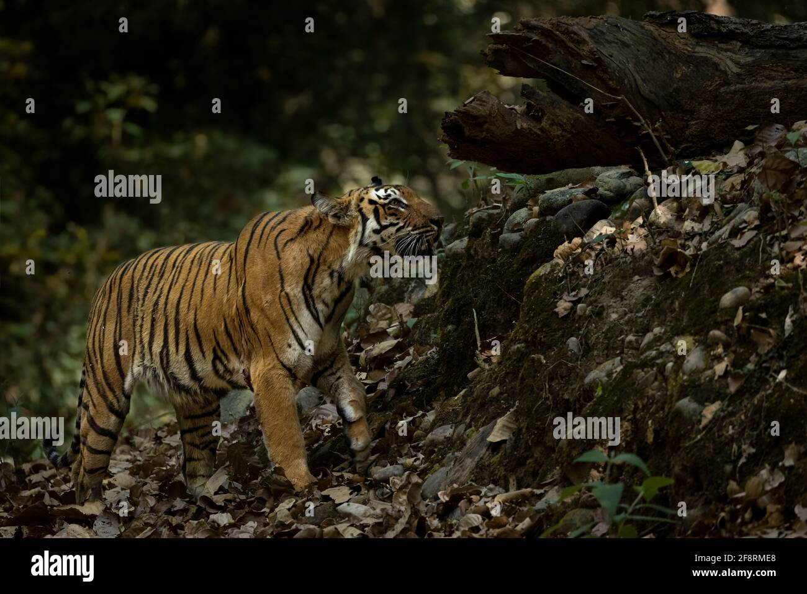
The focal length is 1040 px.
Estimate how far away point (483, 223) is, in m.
6.867
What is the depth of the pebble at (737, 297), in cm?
433.6
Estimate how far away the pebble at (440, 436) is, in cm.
577.0
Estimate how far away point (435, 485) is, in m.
5.172
